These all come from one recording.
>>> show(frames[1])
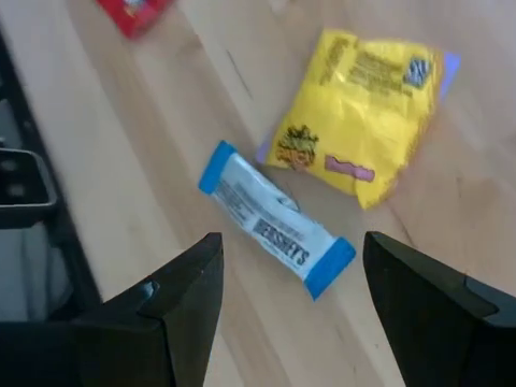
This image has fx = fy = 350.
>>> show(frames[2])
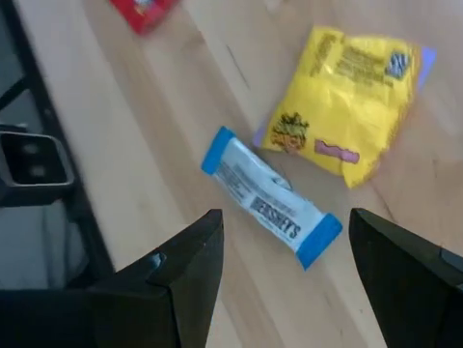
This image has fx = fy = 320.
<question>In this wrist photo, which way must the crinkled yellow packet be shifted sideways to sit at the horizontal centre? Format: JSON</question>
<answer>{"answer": "left"}</answer>
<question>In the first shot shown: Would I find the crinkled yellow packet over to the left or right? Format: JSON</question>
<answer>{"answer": "right"}</answer>
